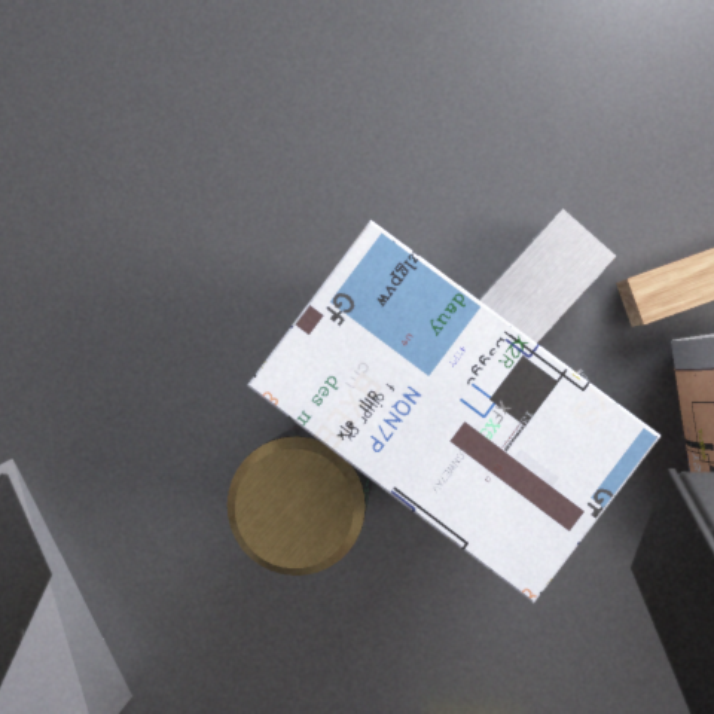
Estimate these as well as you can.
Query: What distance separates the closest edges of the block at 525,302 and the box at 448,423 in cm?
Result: 1
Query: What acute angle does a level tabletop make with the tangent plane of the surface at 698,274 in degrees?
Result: 0
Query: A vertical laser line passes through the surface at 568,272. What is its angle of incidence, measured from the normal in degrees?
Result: 0
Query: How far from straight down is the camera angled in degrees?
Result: 4
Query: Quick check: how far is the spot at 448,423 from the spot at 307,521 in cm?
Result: 7
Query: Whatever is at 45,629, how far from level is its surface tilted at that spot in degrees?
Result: 16
